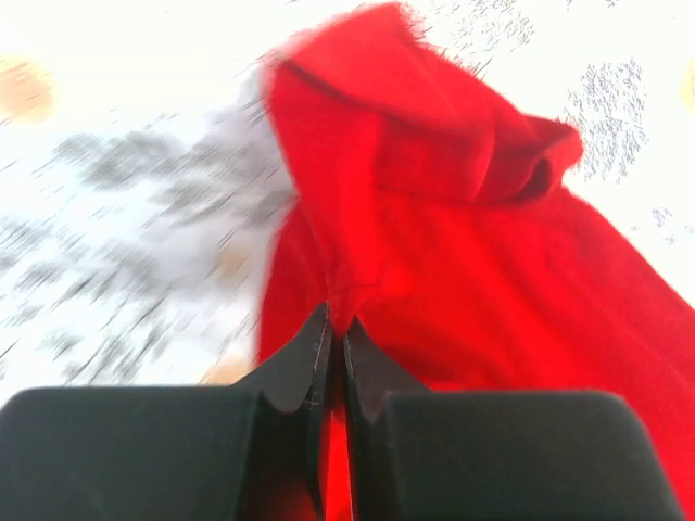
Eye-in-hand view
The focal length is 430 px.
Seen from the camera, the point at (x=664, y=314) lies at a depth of 234 mm.
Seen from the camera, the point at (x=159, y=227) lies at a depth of 183 mm.
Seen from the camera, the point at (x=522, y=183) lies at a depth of 195 mm.
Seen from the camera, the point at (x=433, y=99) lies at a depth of 178 mm.
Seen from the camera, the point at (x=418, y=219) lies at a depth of 199 mm.
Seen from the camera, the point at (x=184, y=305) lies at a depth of 193 mm.
